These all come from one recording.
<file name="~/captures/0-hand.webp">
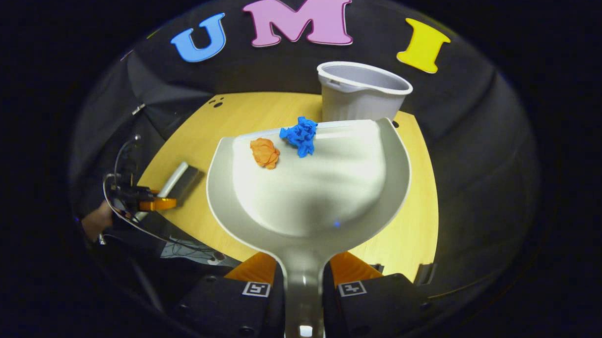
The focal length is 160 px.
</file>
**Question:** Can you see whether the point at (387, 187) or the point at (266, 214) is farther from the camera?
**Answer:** point at (266, 214)

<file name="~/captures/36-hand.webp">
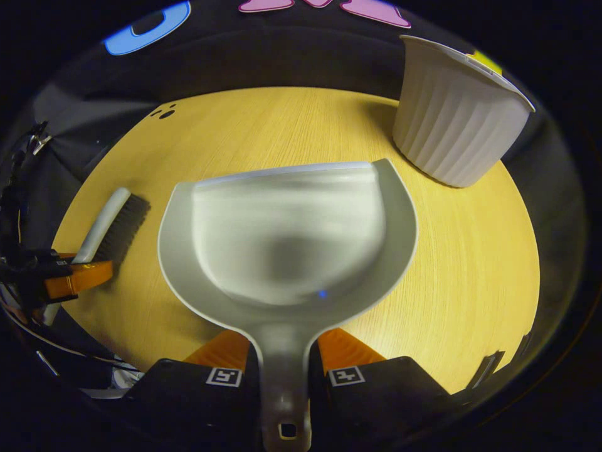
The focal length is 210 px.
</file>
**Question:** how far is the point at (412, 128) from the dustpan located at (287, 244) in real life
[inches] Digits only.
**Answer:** 9.7

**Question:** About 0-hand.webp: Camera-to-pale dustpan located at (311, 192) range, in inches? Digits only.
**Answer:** 6.3

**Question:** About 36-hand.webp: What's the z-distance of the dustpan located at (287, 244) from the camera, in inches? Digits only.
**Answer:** 6.2

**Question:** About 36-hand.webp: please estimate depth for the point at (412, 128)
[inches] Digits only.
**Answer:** 8.4

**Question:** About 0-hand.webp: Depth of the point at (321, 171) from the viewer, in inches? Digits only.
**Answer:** 6.5

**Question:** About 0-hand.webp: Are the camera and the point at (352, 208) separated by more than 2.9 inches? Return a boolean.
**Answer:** True

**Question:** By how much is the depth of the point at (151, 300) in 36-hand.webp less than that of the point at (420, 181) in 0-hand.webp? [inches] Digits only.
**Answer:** 6.4

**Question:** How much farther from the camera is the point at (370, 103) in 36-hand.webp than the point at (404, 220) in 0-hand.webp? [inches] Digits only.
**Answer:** 4.7

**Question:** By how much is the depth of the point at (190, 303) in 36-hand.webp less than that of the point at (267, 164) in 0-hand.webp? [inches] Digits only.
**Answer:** 3.1

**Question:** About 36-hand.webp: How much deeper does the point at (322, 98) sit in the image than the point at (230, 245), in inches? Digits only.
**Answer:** 9.7

